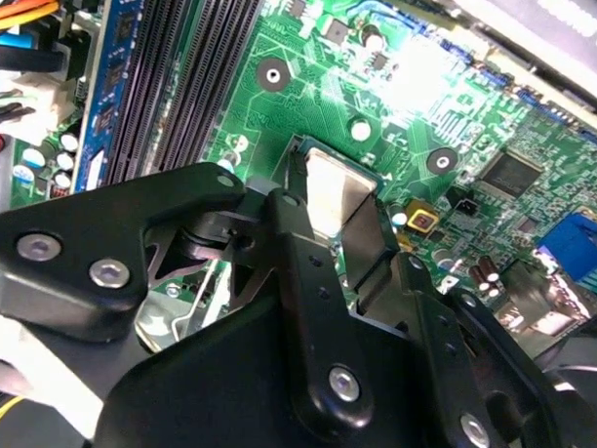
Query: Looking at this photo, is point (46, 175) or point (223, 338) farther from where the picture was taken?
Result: That would be point (46, 175).
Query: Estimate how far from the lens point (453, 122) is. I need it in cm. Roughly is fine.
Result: Looks like 15 centimeters.
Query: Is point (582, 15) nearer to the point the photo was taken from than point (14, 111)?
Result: Yes.
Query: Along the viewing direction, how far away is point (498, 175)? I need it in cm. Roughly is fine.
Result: 16 centimeters from the camera.
